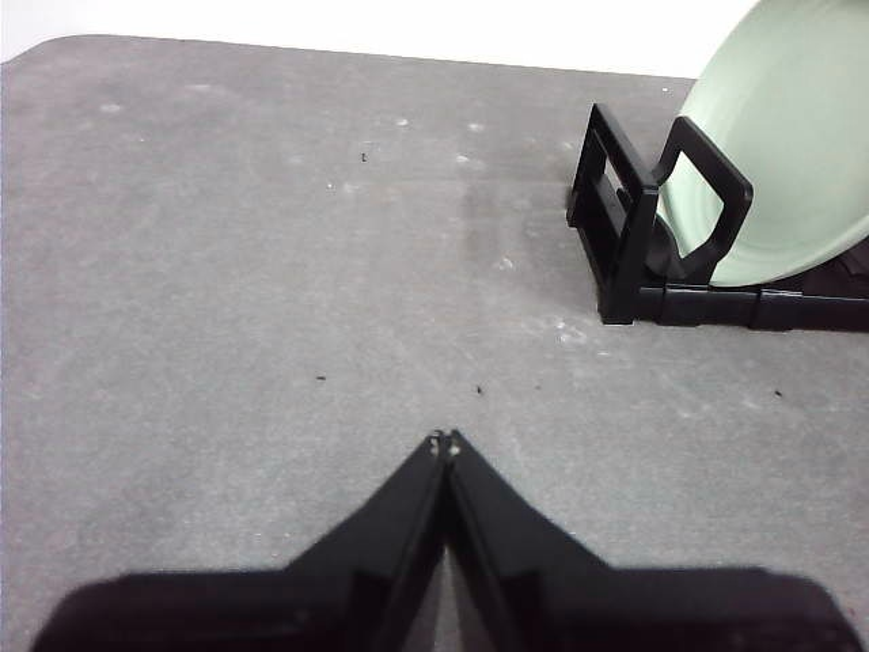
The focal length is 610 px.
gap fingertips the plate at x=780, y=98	13.4 inches.
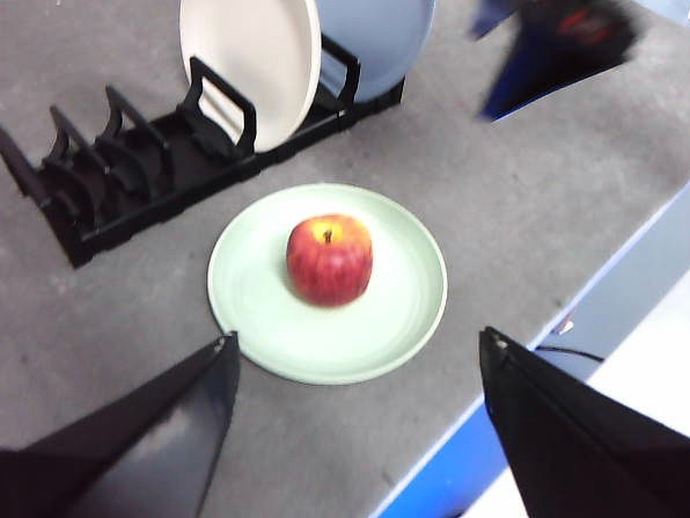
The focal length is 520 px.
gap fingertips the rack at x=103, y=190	16.5 inches.
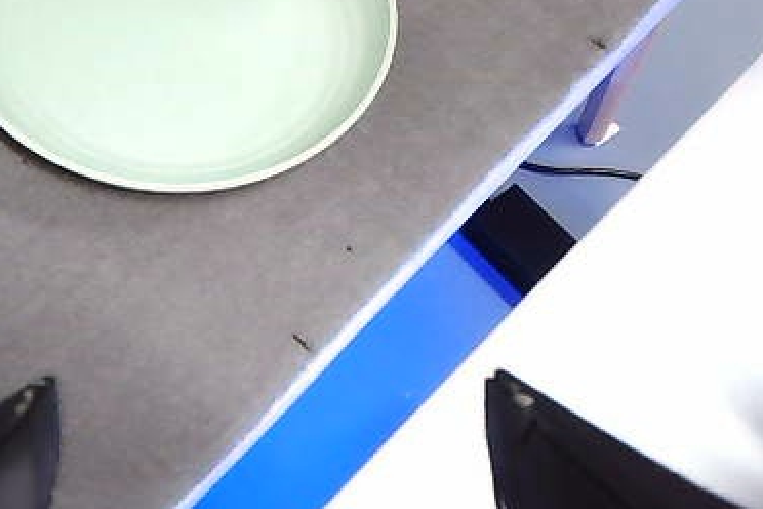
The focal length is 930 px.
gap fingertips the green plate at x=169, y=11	13.1 inches.
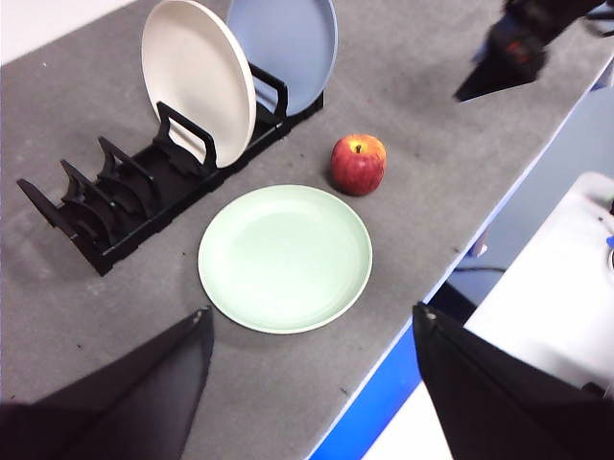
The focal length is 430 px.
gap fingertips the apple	16.6 inches.
